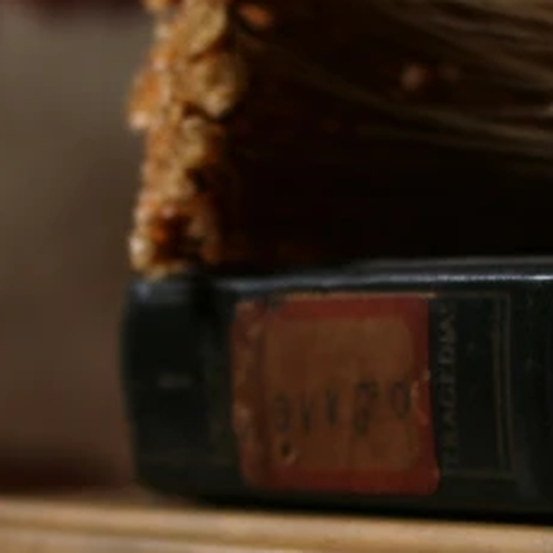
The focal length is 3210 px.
the depth at the red spine label? The depth is 35.5 cm.
